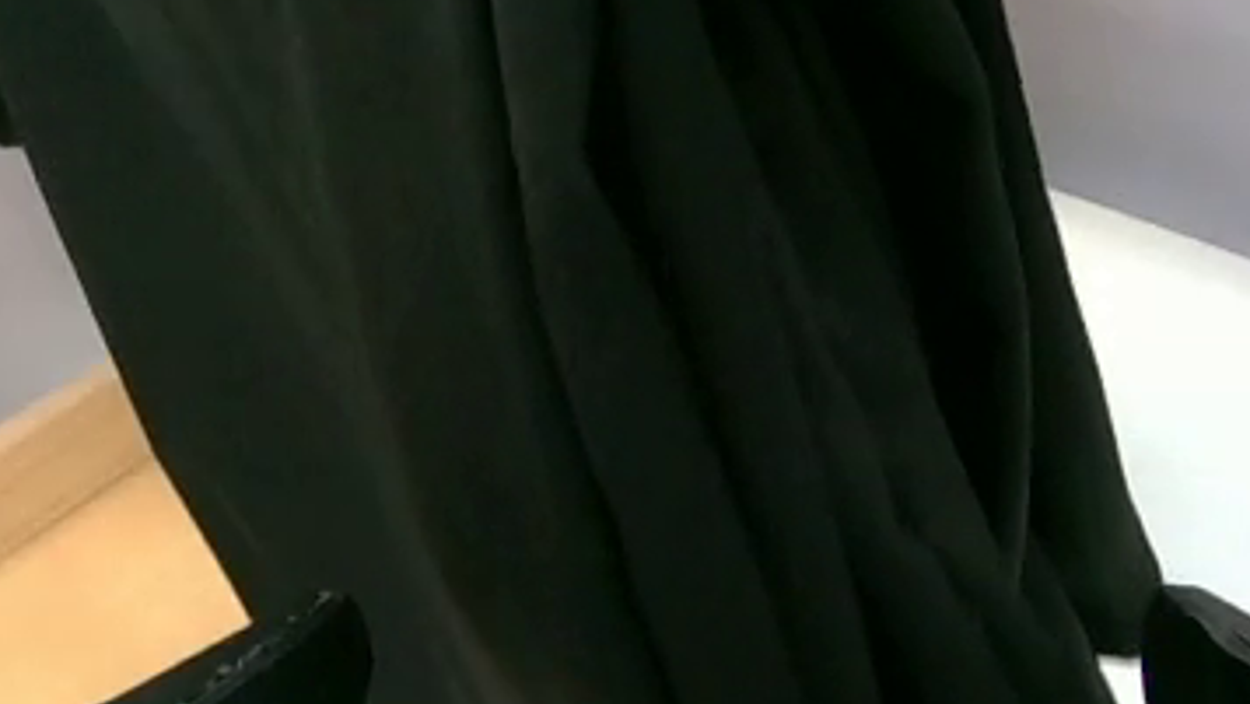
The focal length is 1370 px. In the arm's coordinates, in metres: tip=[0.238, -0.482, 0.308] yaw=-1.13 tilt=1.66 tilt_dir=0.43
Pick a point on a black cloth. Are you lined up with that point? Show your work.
Black cloth: at (505, 78)
Spot straight below the gripper: (747, 626)
Offset right in the picture ≈ -0.008 m
Offset up in the picture ≈ 0.007 m
Picture right, in the arm's axes = (cos(yaw), sin(yaw)) = (cos(-1.13), sin(-1.13)) = (0.427, -0.904)
Picture up, in the arm's axes = (-sin(yaw), cos(yaw)) = (0.904, 0.427)
Move = offset right * picture right + offset up * picture up = -0.008 * (0.427, -0.904) + 0.007 * (0.904, 0.427) = (0.003, 0.010) m
Goal = tip + move = (0.238, -0.482) + (0.003, 0.010) = (0.241, -0.472) m
Distance to move = sqrt(0.003^2 + 0.010^2) = 0.010 m
Lined up (within 0.02 m)? 0.010 < 0.02, so yes
